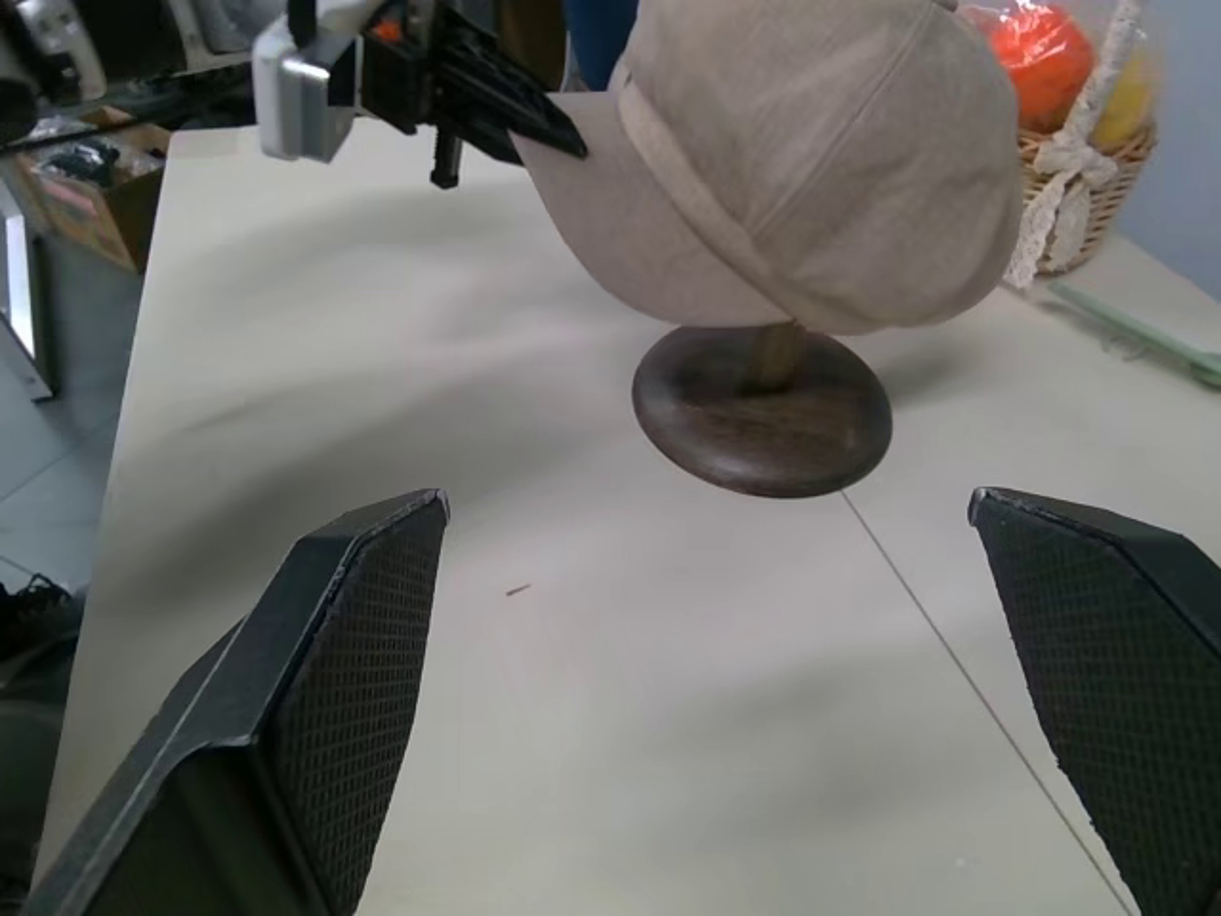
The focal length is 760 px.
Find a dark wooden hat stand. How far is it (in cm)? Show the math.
Pixel: (769, 411)
Edges: (636, 411), (889, 411)
Apparent span = 889 - 636 = 253 px
True span: about 14.8 cm
Depth = focal length * true span / apparent span = 760 * 14.8 / 253 = 44.5 cm
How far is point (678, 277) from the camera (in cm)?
33.3
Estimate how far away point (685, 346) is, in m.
0.461
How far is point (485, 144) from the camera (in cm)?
34.1
